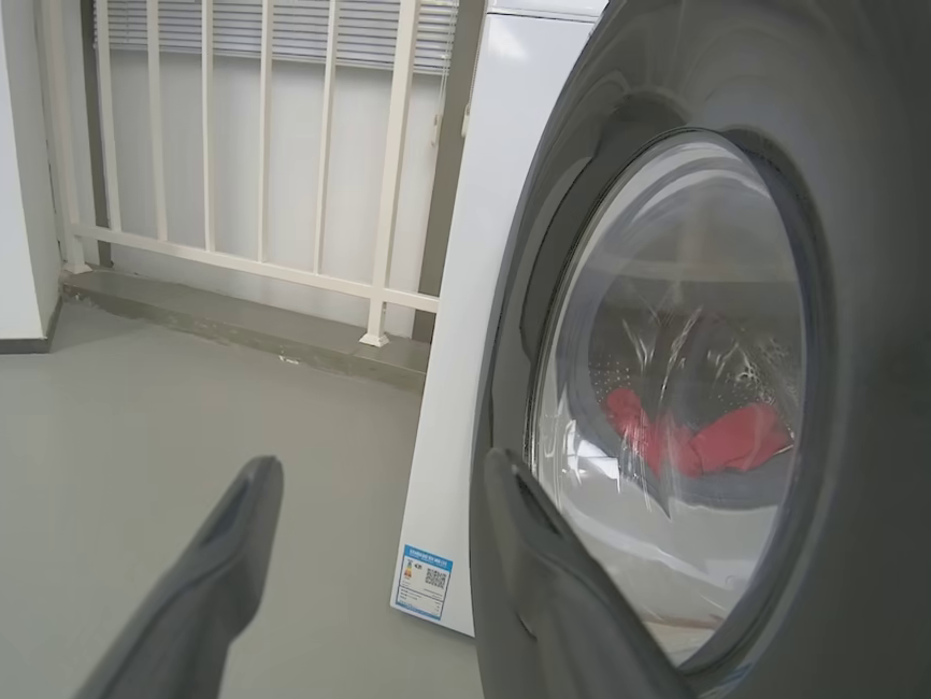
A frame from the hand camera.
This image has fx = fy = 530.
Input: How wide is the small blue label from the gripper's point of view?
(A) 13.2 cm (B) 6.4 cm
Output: (B) 6.4 cm
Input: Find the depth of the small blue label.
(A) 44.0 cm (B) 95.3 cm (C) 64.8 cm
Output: (C) 64.8 cm
